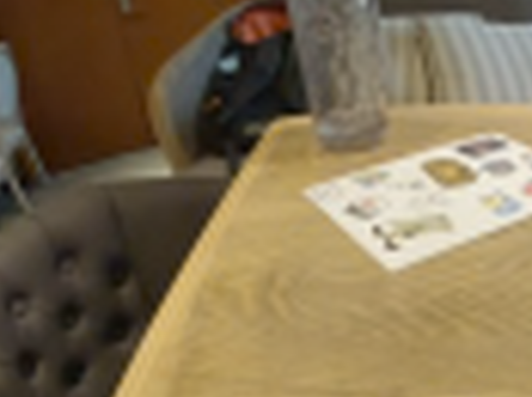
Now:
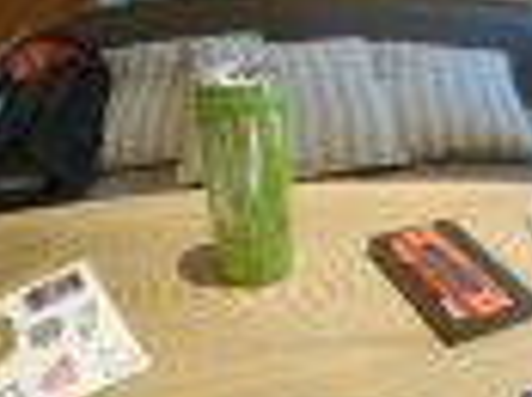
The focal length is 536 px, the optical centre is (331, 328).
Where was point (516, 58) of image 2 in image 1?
out of view
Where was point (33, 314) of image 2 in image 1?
[477, 158]
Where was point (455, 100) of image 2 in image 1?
out of view
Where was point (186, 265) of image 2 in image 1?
out of view
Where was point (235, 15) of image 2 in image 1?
out of view
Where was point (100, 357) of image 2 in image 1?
out of view
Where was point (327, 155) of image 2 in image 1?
out of view
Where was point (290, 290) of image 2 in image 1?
out of view
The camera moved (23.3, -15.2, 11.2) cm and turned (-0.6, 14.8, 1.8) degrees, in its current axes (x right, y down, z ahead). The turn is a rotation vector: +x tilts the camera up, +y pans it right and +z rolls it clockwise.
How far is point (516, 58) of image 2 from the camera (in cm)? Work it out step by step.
Same point in image 1: out of view, so can't triangulate
Depth by eye ≈ 127.2 cm
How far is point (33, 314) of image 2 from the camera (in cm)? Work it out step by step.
Same point in image 1: (477, 158)
Lens distortion: too large to triangulate
Depth by eye ≈ 36.7 cm
